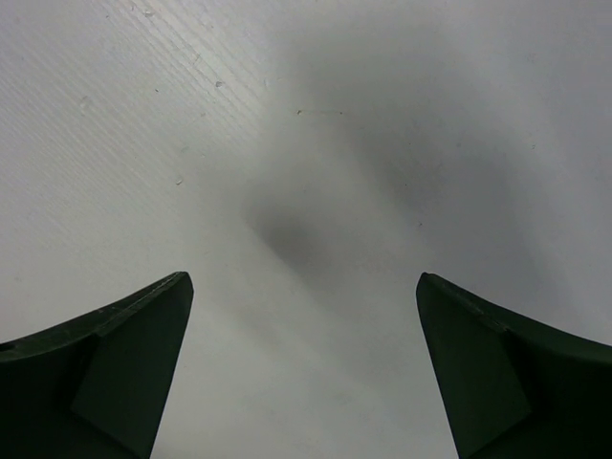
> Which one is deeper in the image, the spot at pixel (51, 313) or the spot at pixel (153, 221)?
The spot at pixel (51, 313).
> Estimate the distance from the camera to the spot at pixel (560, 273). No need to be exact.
Approximately 0.18 m.
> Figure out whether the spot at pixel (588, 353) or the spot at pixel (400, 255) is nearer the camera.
The spot at pixel (588, 353).
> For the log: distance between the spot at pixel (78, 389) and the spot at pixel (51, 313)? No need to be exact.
Approximately 0.20 m.
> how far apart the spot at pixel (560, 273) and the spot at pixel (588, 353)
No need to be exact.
Approximately 0.13 m.
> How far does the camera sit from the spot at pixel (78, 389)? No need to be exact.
Approximately 0.08 m.
